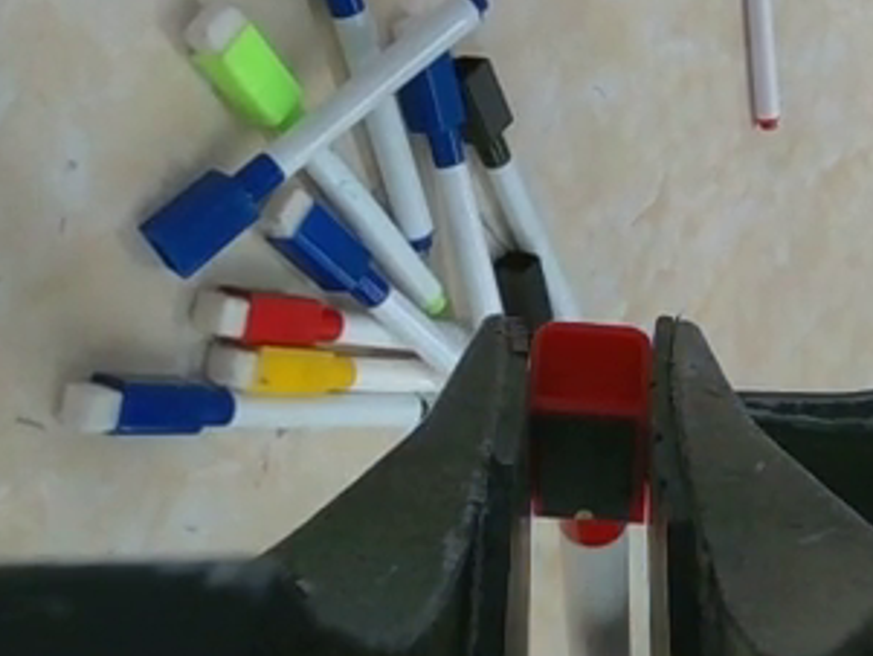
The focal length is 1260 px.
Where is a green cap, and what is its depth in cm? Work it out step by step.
Pixel: (247, 68)
Edge pixels: (197, 11), (290, 126)
Size in pixels = √((290 − 197)² + (126 − 11)²) = 148 px
Real size ≈ 3.5 cm
Depth = focal length × real size / size in pixels = 1260 × 3.5 / 148 = 29.8 cm
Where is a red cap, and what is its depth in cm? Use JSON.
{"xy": [590, 428], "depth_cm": 12.7}
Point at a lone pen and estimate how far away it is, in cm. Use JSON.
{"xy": [758, 24], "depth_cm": 49.0}
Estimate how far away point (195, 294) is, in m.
0.300
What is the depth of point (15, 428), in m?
0.267
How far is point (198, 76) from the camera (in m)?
0.294
